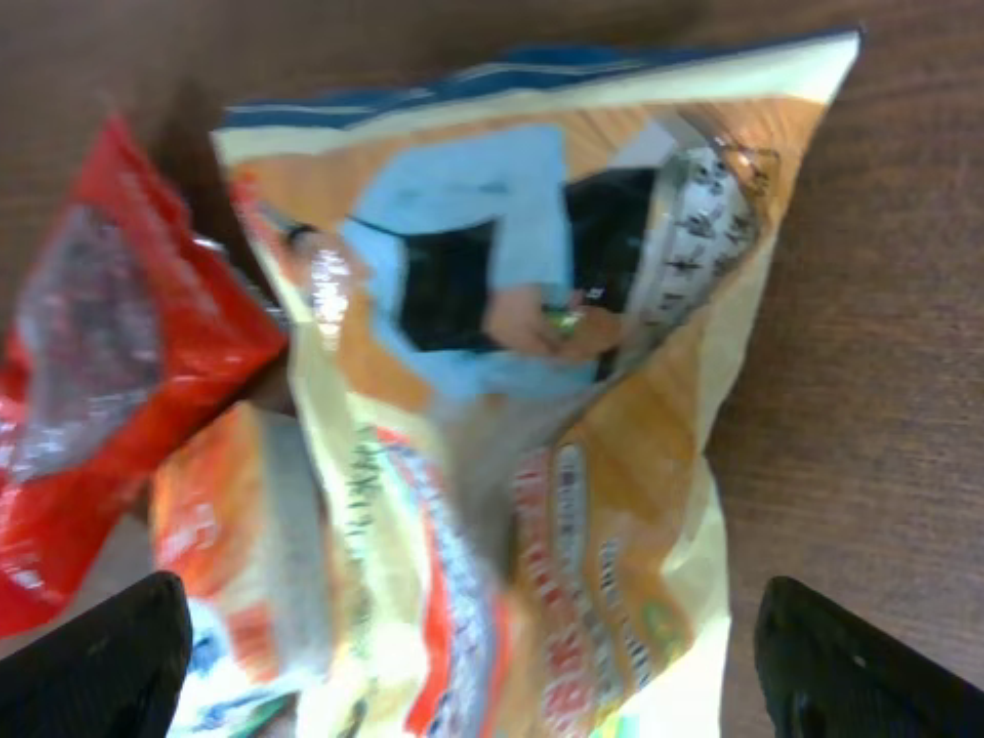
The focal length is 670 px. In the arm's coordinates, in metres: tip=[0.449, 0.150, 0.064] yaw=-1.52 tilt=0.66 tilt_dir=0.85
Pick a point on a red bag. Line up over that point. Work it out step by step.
Red bag: pixel (140, 339)
Where the gripper would land: (499, 592)
Error right in the picture ≈ -0.130 m
Error up in the picture ≈ 0.044 m
Picture right, in the arm's axes = (cos(yaw), sin(yaw)) = (cos(-1.52), sin(-1.52)) = (0.051, -0.999)
Picture up, in the arm's axes = (-sin(yaw), cos(yaw)) = (0.999, 0.051)
Move = error right * picture right + error up * picture up = -0.130 * (0.051, -0.999) + 0.044 * (0.999, 0.051) = (0.037, 0.132) m
Target = tip + move = (0.449, 0.150) + (0.037, 0.132) = (0.486, 0.282) m
Distance to move = sqrt(0.037^2 + 0.132^2) = 0.137 m
Lined up before the move (within 0.02 m)? 0.137 >= 0.02, so no
